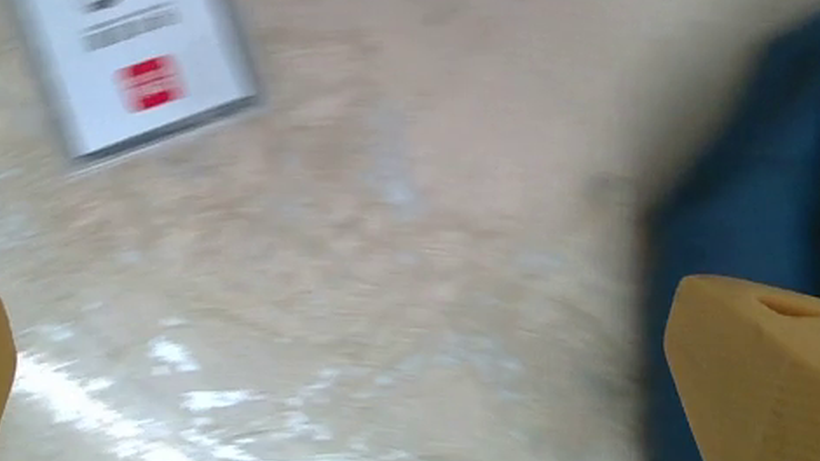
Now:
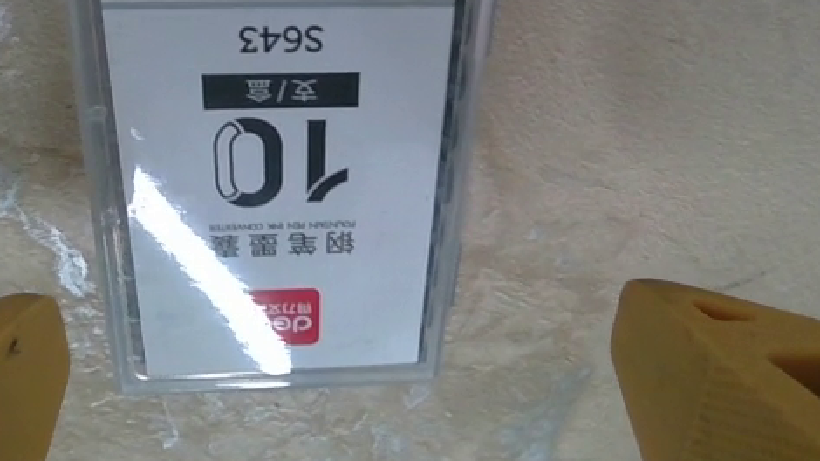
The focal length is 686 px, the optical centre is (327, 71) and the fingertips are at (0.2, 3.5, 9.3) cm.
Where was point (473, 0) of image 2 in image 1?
out of view
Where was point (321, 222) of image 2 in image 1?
[147, 7]
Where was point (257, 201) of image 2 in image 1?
[104, 1]
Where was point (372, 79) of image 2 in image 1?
out of view
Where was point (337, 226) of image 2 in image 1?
[157, 7]
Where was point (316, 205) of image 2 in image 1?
out of view
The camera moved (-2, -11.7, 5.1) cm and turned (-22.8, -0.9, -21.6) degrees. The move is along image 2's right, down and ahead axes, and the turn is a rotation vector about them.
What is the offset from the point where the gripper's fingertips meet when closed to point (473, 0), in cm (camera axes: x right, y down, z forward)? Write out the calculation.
Same point in image 1: out of view, so can't triangulate
Depth by eye ≈ 9.1 cm
Right of the camera = (x - centre x) · depth / focal length = (473 - 327) · 9.1 / 686 = 1.9 cm
Down from the camera = (y - centre y) · depth / focal length = (0 - 71) · 9.1 / 686 = -0.9 cm
From the fingertips = (right, down, depth) - fingertips = (1.9, -0.9, 9.1) - (0.2, 3.5, 9.3) = (1.7, -4.4, -0.2) cm
Between the fingers? no
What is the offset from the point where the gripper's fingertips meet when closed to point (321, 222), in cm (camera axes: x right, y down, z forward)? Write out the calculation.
Same point in image 1: (147, 7)
Lens distortion: small
Without the rotation = (147, 7) rotated by (22.8, 0.9, 21.6) degrees = (230, -362)
Parallax in y = -362 - 222 = -584 px
Pixels from centre = -362 - 71 = -433 px
Depth = (focal length · move down - pixels from centre · move ahead) / parallax = (686 · (-11.7) - (-433) · 5.1) / (-584) = (-8026.2 - (-2208.3)) / (-584) = -5817.9 / (-584) = 10.0 cm
Right of the camera = (x - centre x) · depth / focal length = (321 - 327) · 10.0 / 686 = -0.1 cm
Down from the camera = (y - centre y) · depth / focal length = (222 - 71) · 10.0 / 686 = 2.2 cm
From the fingertips = (right, down, depth) - fingertips = (-0.1, 2.2, 10.0) - (0.2, 3.5, 9.3) = (-0.3, -1.3, 0.7) cm
Between the fingers? maybe
